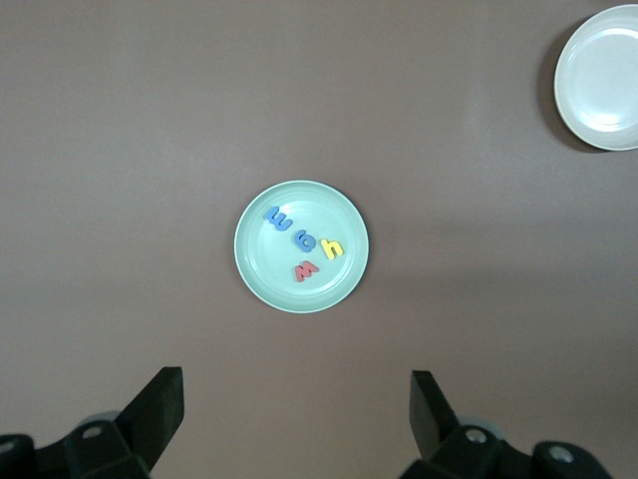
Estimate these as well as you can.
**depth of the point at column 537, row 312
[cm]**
62.1

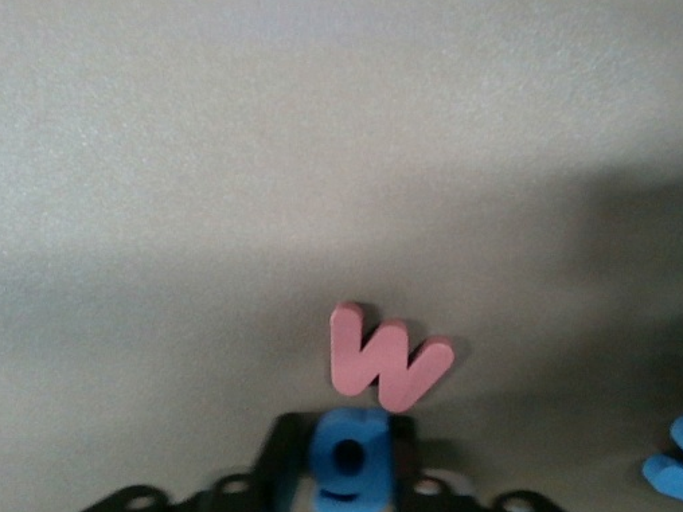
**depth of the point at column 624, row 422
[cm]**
15.0

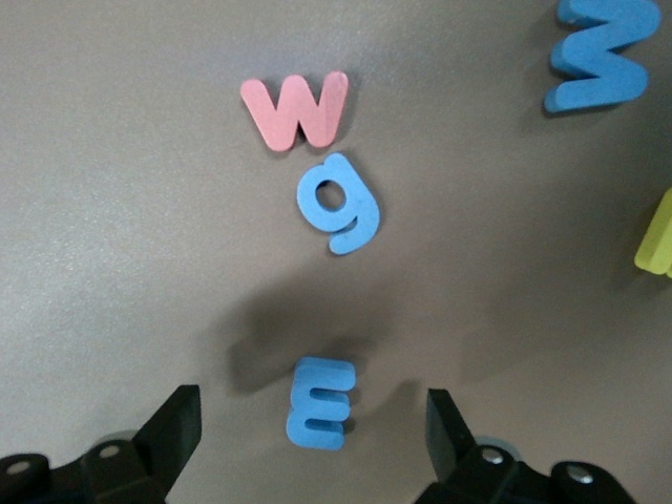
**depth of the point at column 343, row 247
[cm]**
14.5

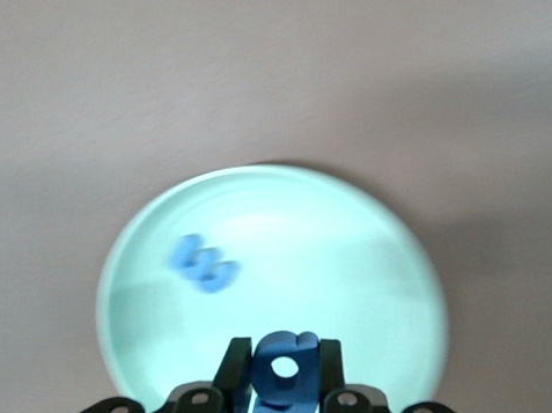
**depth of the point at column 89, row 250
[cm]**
30.0

